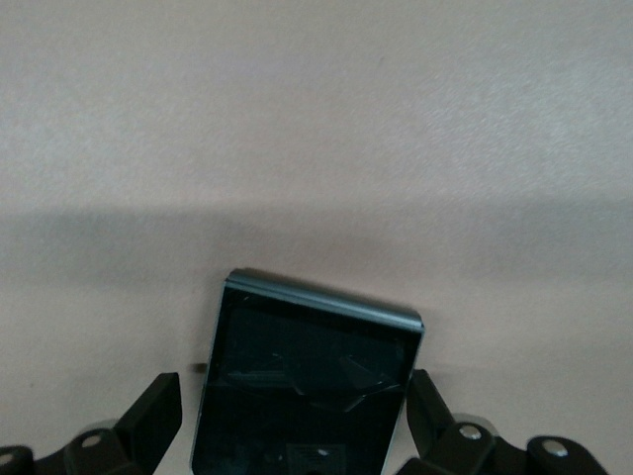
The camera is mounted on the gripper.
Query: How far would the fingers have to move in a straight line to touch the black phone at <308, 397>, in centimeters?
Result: 3.0
